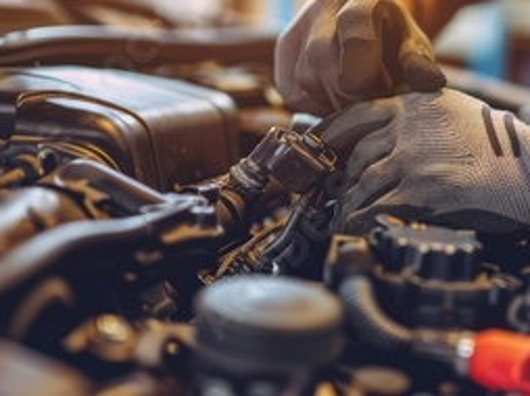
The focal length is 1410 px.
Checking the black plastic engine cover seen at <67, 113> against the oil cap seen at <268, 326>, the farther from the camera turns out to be the black plastic engine cover.
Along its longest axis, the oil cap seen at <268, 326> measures 72 mm.
